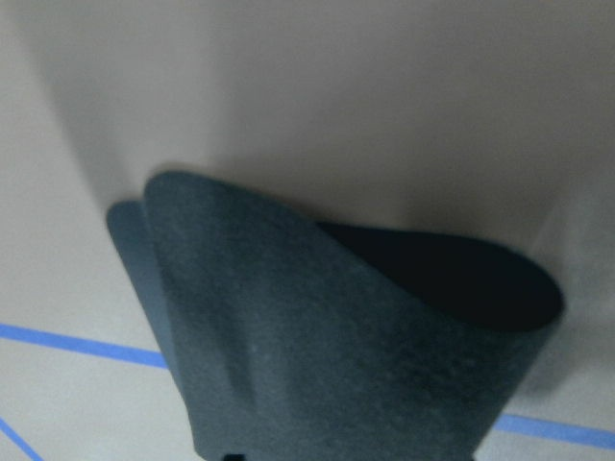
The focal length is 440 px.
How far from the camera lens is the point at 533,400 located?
147 millimetres

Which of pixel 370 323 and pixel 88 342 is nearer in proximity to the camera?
pixel 370 323

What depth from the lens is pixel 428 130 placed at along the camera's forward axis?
89 millimetres

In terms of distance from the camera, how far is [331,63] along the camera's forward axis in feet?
0.28

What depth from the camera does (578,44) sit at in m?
0.07

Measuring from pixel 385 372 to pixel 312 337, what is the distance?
2.4cm

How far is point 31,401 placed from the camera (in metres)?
0.25

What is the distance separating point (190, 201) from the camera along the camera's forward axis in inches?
4.65

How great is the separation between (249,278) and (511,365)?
0.08 m

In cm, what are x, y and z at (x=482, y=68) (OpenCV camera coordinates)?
(3.1, -2.9, 7.9)

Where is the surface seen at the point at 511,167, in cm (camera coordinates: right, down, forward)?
(4.2, -1.3, 9.2)

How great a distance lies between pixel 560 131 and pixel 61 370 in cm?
22.7

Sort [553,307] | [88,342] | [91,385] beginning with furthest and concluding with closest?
[91,385]
[88,342]
[553,307]

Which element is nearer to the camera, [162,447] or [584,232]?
[584,232]

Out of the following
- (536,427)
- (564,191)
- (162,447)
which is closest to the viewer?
(564,191)

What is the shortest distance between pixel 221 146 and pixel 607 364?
0.409ft

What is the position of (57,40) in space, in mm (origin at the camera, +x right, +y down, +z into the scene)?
(-54, -41, 96)

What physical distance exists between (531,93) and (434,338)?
0.07 metres

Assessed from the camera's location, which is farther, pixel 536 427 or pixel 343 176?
pixel 536 427

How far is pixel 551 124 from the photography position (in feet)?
0.27

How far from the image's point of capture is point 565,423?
152mm

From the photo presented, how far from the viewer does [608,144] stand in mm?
84
